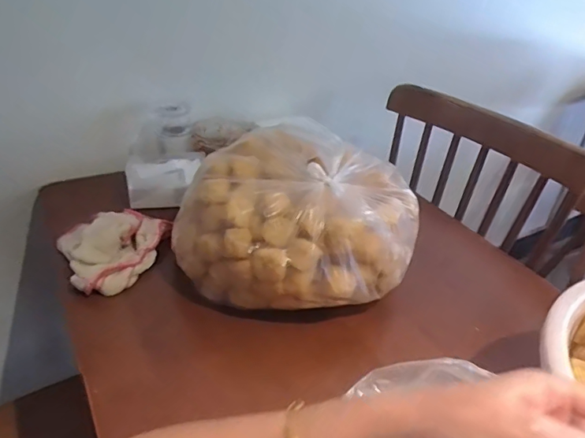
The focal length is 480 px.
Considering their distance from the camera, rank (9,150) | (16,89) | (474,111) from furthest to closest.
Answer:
(474,111) → (9,150) → (16,89)

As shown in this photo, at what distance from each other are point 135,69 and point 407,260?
18.03 inches

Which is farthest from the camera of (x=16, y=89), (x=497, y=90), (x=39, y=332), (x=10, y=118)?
(x=497, y=90)

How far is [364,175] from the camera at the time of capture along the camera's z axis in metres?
0.59

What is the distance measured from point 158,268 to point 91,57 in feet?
0.90

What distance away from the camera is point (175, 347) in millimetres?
552

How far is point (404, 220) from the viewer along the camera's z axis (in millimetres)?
586

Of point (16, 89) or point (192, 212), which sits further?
point (192, 212)

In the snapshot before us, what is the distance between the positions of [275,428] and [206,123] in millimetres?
652

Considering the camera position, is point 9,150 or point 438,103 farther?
point 438,103

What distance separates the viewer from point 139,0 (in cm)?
64.4

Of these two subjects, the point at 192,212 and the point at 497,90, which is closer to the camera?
the point at 192,212

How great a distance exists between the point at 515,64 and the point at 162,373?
1.37 meters

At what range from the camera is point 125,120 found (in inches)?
29.86

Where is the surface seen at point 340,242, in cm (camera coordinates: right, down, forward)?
(5.2, 2.5, 52.3)

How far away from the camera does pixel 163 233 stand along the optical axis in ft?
2.19

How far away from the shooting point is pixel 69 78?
1.745 ft

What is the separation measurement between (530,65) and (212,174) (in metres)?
1.27

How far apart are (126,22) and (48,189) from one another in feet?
1.05

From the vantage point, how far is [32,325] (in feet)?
3.31

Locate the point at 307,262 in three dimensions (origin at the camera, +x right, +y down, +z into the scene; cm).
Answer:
(1.6, 4.7, 51.5)

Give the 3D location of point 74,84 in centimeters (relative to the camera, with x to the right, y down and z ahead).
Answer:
(-25.4, -15.6, 55.5)

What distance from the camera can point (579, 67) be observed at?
59.69 inches
